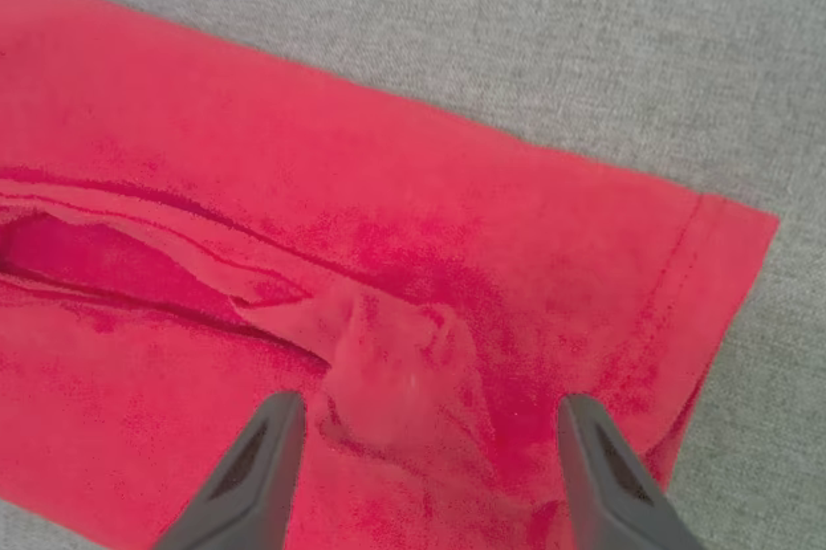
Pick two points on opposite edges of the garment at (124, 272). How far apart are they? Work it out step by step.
True size: about 14.9 cm
Opposite edges: (36, 510), (212, 37)
Size in pixels = sqrt((212 - 36)^2 + (510 - 37)^2) = 505 px
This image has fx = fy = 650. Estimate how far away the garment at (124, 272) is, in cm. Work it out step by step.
Distance from the camera = focal length * true size / size in pixels = 650 * 14.9 / 505 = 19.2 cm
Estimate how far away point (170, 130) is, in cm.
18.4
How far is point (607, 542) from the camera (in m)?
0.08
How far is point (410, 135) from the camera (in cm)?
16.6
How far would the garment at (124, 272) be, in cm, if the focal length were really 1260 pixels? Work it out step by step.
Distance from the camera = focal length * true size / size in pixels = 1260 * 14.9 / 505 = 37.2 cm
